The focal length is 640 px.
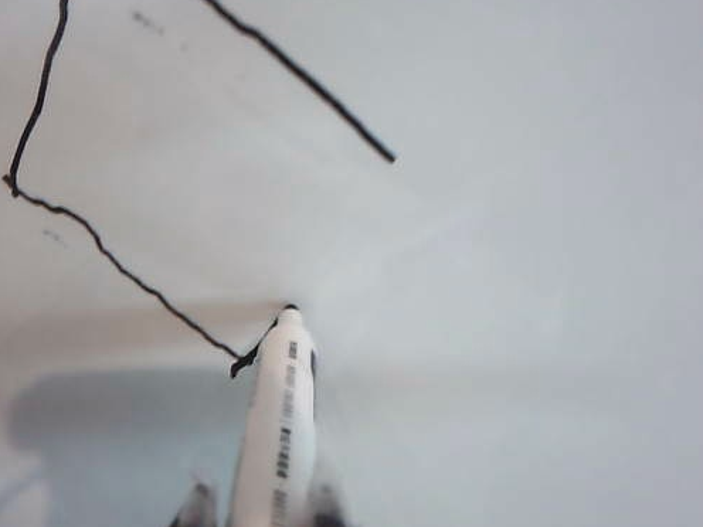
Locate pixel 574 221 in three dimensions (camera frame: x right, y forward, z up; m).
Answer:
(0.050, 0.147, 0.009)

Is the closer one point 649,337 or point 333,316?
point 649,337

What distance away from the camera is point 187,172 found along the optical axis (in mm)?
181

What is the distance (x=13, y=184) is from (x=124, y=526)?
0.144m

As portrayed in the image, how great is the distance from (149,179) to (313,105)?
5.9 cm

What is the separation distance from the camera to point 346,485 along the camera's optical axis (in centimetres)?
20.6

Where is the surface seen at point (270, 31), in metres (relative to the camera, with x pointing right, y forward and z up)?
(-0.020, 0.155, 0.056)

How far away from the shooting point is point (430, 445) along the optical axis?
0.187 metres

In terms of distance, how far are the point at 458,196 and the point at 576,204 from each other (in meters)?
0.026

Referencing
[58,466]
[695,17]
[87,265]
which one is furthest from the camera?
[58,466]

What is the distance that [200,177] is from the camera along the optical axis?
180 mm

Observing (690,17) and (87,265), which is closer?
(690,17)

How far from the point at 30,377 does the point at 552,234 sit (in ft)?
0.663

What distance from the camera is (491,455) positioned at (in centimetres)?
18.1

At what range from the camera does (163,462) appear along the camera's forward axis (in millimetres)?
236

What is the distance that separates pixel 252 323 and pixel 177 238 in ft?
0.112

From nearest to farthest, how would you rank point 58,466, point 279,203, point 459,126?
point 459,126, point 279,203, point 58,466

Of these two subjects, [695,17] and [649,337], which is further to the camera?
[649,337]

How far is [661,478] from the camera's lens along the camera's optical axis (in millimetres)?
166

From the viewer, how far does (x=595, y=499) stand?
17.5 centimetres

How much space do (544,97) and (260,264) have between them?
0.291 ft

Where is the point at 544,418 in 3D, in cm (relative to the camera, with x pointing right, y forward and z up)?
(5.0, 17.0, -4.0)

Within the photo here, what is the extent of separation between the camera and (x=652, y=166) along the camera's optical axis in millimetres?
137
